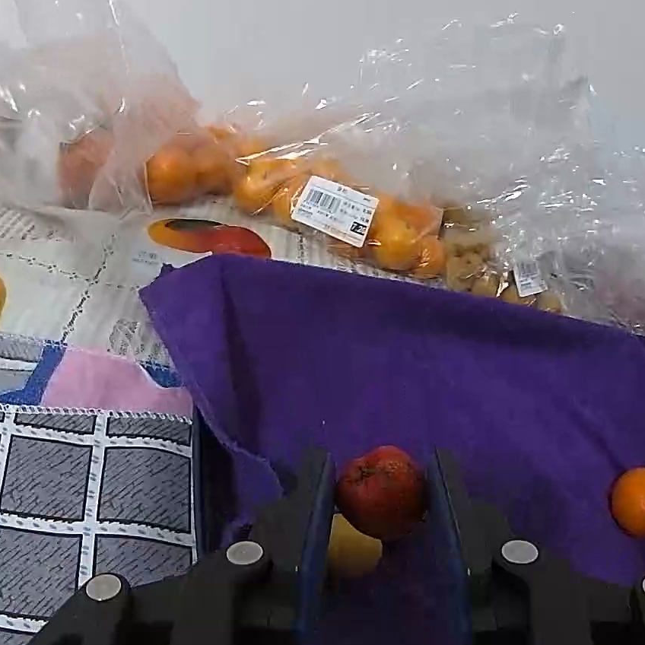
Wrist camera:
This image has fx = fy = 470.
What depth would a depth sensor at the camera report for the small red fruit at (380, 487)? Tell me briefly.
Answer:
I'd estimate 0.108 m.
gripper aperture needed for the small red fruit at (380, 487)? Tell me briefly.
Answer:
About 0.022 m.
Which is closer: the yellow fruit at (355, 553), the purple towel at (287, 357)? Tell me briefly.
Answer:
The nearer one is the yellow fruit.
